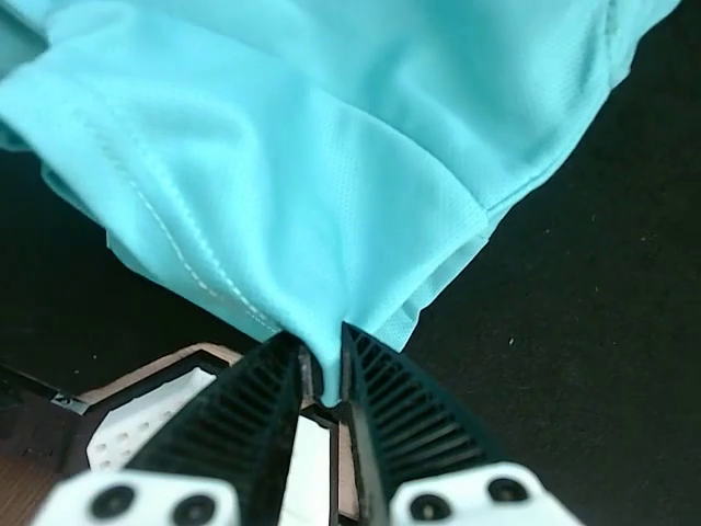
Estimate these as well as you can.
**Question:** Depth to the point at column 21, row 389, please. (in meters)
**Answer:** The point at column 21, row 389 sits about 0.209 meters away.

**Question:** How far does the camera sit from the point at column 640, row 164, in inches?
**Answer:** I'd say 7.2 inches.

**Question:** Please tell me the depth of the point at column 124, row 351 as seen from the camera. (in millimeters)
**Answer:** Its depth is about 211 millimeters.

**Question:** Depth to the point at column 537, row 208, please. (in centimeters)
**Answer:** 18.9 centimeters.

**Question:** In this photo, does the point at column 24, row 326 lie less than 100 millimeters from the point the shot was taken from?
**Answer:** no

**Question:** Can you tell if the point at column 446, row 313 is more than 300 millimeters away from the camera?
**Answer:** no

